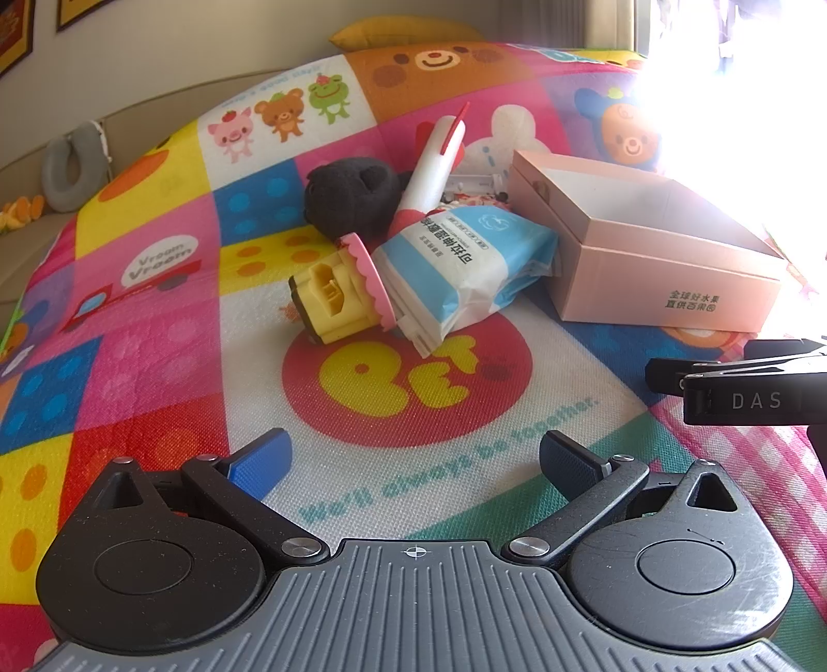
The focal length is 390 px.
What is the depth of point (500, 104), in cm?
36.2
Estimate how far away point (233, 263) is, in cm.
28.4
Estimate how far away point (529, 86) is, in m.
0.36
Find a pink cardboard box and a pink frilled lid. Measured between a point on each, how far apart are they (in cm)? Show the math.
Pink cardboard box: at (647, 253), depth: about 20.2 cm
Pink frilled lid: at (351, 241), depth: about 18.6 cm
Offset across the image: about 17.4 cm
Depth offset = 20.2 - 18.6 = 1.6 cm
Total distance = sqrt(offset across the image^2 + depth offset^2) = sqrt(17.4^2 + 1.6^2) = 17.5 cm
